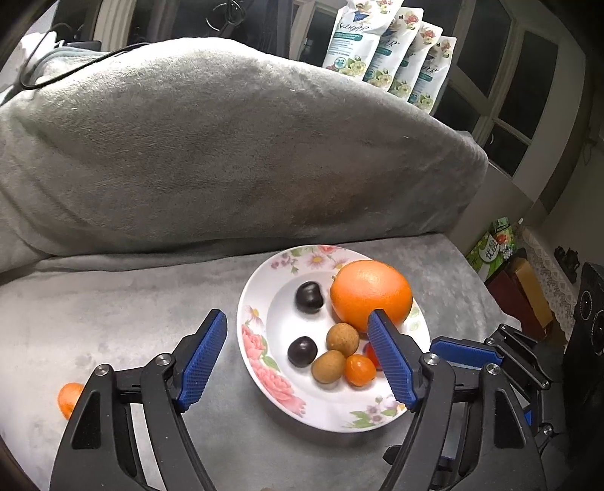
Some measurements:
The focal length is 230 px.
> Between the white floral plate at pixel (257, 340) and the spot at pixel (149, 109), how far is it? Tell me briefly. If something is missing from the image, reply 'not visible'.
Roughly 0.179 metres in a straight line.
